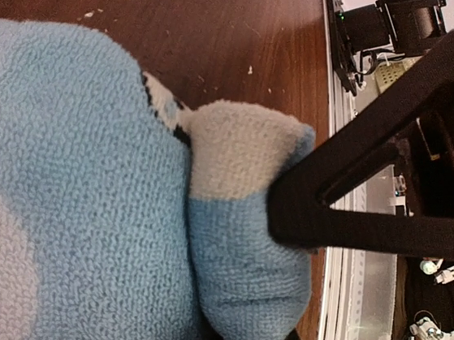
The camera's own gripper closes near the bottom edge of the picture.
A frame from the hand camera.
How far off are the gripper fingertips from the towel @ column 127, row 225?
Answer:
0.063 meters.
